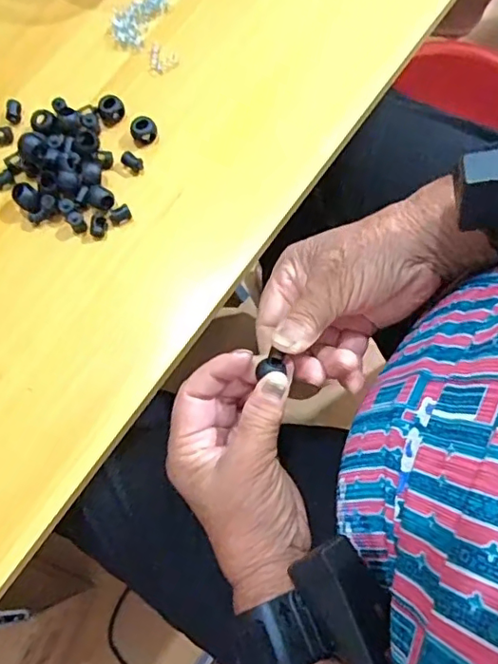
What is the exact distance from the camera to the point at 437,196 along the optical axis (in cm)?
30.8

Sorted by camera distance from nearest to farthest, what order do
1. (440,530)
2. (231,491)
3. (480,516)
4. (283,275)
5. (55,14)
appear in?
1. (480,516)
2. (440,530)
3. (231,491)
4. (283,275)
5. (55,14)

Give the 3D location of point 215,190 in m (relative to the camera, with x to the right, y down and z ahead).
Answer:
(-0.023, -0.098, 0.396)

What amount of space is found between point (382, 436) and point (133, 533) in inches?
7.11

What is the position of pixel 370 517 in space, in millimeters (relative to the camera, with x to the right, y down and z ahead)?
(61, 93, 267)

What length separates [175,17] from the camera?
0.42 m

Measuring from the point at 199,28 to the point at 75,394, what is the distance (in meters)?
0.28

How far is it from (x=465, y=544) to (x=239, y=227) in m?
0.27

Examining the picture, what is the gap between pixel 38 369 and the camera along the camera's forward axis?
359 mm

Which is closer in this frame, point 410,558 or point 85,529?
point 410,558

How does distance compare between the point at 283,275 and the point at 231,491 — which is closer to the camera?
the point at 231,491

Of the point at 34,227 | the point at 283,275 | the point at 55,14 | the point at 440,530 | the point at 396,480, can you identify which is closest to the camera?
the point at 440,530

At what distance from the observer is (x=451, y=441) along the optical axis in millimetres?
215

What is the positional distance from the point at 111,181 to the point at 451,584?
1.078 feet

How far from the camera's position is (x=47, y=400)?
0.35 meters

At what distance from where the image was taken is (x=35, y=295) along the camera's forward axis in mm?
374

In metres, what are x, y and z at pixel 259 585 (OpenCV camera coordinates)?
(0.006, 0.133, 0.276)

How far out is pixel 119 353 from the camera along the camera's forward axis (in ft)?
1.20

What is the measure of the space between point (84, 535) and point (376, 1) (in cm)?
43.3

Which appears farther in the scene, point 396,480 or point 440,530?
point 396,480

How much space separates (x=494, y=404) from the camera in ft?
0.66

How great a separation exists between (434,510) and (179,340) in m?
0.22

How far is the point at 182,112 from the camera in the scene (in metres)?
0.41
